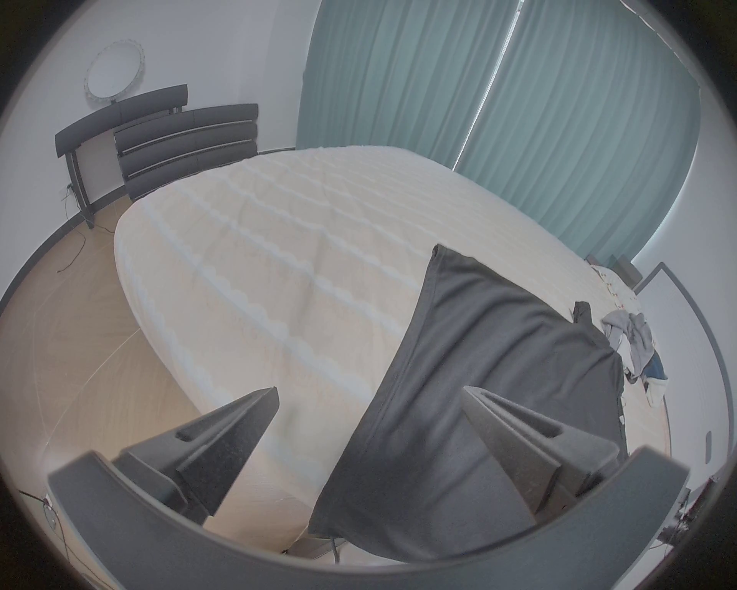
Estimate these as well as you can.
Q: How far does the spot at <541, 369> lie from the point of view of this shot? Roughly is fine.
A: 8 in
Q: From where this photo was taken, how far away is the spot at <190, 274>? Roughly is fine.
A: 7 in
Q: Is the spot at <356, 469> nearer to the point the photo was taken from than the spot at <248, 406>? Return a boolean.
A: False
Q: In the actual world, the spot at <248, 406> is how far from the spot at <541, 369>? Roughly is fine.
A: 13 in
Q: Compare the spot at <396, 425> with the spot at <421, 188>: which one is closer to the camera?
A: The spot at <396, 425>
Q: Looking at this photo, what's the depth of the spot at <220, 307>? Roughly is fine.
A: 7 in
